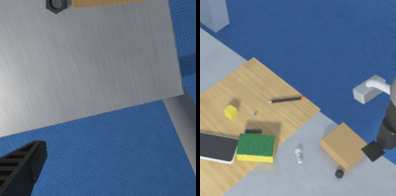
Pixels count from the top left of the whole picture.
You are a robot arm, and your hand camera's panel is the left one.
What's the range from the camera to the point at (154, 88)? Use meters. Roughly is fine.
0.28 meters
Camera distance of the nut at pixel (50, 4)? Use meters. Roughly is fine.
0.24 meters
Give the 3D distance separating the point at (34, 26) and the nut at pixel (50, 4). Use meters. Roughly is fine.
0.03 meters
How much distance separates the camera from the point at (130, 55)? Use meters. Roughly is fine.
0.27 meters
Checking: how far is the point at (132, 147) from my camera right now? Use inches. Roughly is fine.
48 inches
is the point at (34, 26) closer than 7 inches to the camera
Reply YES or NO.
NO
